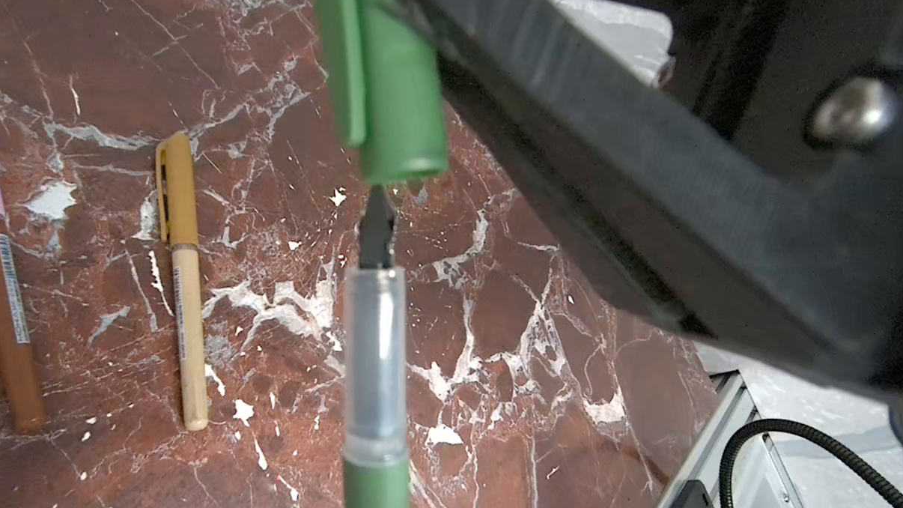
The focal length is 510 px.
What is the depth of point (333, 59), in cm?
6.9
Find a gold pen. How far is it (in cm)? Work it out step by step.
Pixel: (175, 153)
Edge pixels: (171, 136), (194, 430)
Apparent size = sqrt((194 - 171)^2 + (430 - 136)^2) = 295 px
Real size ≈ 13.8 cm
Distance from the camera = focal length * real size / apparent size = 510 * 13.8 / 295 = 23.9 cm
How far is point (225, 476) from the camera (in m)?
0.236
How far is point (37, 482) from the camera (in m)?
0.194
